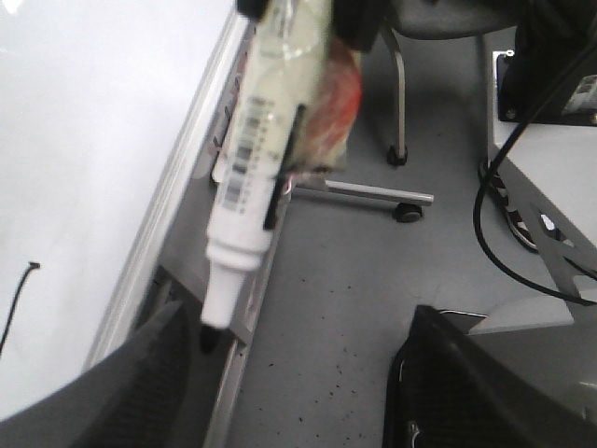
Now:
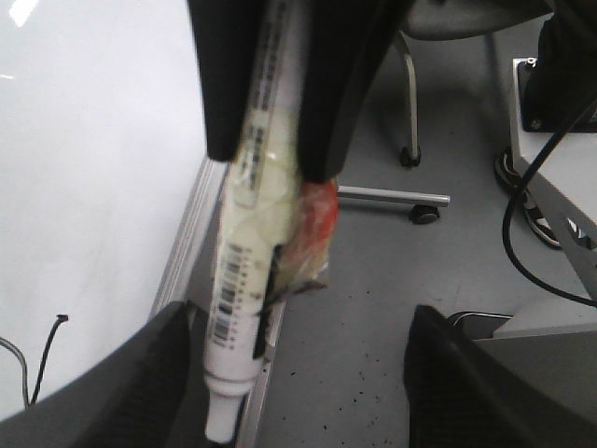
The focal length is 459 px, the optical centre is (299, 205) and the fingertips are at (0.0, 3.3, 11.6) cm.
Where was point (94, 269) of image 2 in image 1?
[68, 221]
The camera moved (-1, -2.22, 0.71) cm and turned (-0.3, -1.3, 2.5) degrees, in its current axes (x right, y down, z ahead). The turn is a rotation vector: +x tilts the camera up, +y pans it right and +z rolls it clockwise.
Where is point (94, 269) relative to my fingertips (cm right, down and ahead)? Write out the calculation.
Same point in image 1: (68, 221)
Lens distortion: small
Without the rotation = (68, 221) rotated by (0.3, 1.3, -2.5) degrees = (82, 228)
Parallax in y = 228 − 269 = -41 px
Pixels from centre = 228 − 205 = 23 px
Depth = (focal length × move down − pixels from centre × move ahead) ÷ parallax = (459 × (-2.22) − 23 × 0.71) ÷ (-41) = (-1018.98 − 16.33) ÷ (-41) = -1035.31 ÷ (-41) = 25.3 cm
Right of the camera = (x − centre x) × depth ÷ focal length = (94 − 299) × 25.3 ÷ 459 = -11.3 cm
Down from the camera = (y − centre y) × depth ÷ focal length = (269 − 205) × 25.3 ÷ 459 = 3.5 cm
Offset = (right, down, depth) − fingertips = (-11.3, 3.5, 25.3) − (0.0, 3.3, 11.6) = (-11.3, 0.2, 13.7) cm
Between the fingers? no
